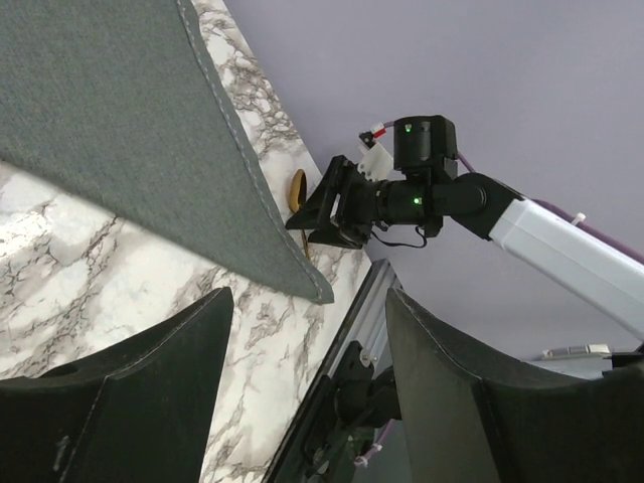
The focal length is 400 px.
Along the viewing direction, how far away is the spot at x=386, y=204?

Roughly 49.2 cm

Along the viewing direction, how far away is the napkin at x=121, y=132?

Roughly 39.9 cm

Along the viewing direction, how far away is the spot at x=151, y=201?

Roughly 40.7 cm

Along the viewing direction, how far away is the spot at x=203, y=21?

Roughly 54.2 cm

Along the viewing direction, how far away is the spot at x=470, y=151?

Roughly 61.1 cm

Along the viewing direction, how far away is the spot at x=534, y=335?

Roughly 75.8 cm

